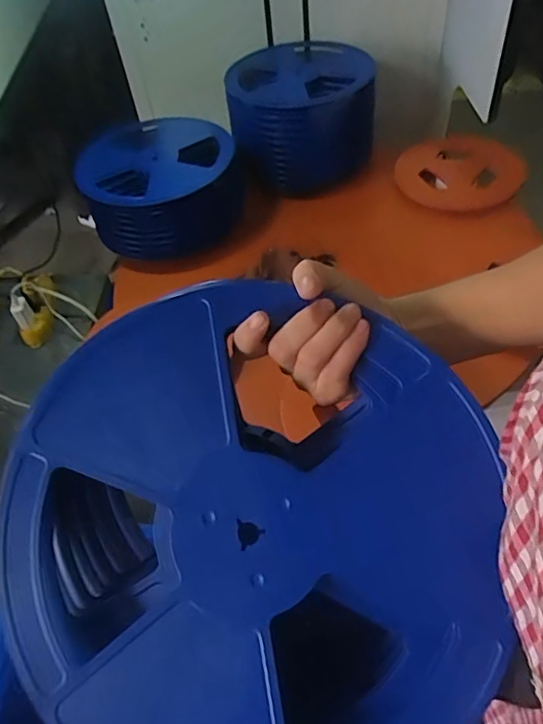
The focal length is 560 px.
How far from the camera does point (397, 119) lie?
141.6 cm

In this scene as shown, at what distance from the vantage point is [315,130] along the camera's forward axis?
1078mm

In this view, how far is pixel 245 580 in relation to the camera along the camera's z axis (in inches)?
13.63

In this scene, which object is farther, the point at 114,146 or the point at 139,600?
the point at 114,146

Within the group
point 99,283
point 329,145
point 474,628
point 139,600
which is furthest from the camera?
point 99,283

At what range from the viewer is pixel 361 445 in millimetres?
362

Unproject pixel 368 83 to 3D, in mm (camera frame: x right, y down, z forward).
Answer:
(188, -540, 1085)

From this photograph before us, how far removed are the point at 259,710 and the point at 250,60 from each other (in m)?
1.214

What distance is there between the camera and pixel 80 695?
1.121 ft

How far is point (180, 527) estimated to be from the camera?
0.358m

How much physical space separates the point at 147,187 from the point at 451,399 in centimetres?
85.4

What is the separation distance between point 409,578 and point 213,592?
121 mm

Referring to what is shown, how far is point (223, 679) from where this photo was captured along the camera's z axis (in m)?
0.334

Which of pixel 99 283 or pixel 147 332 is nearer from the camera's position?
pixel 147 332

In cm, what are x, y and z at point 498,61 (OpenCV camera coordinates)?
(42.9, -56.9, 105.5)

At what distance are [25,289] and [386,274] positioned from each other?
73.4cm

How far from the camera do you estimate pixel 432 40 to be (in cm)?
130.0

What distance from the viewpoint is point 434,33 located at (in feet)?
4.251

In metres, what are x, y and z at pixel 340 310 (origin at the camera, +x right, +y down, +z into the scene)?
(0.046, -0.034, 0.371)

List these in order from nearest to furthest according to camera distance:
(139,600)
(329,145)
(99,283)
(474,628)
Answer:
(474,628) < (139,600) < (329,145) < (99,283)

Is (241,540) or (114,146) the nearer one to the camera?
(241,540)

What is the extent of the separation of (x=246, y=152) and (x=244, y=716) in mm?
964

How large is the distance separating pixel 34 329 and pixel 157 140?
1.476 ft
